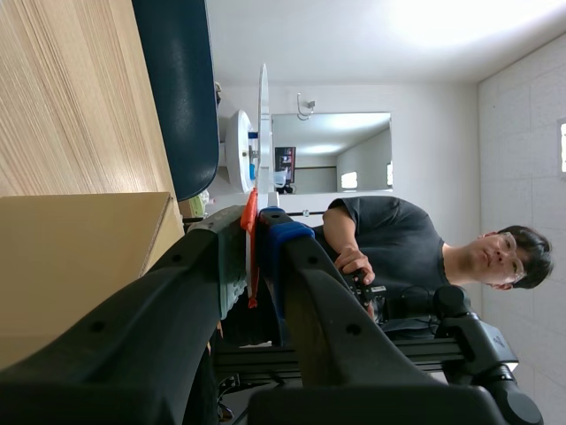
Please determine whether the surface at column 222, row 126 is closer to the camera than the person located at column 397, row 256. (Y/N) N.
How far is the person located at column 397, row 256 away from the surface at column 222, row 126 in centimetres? 174
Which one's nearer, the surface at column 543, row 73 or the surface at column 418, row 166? surface at column 543, row 73
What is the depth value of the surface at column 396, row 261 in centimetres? 108
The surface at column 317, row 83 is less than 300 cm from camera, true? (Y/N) Y.
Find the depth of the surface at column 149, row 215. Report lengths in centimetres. 19
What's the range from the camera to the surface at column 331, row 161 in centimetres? 281
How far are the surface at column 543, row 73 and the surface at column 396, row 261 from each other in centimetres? 168
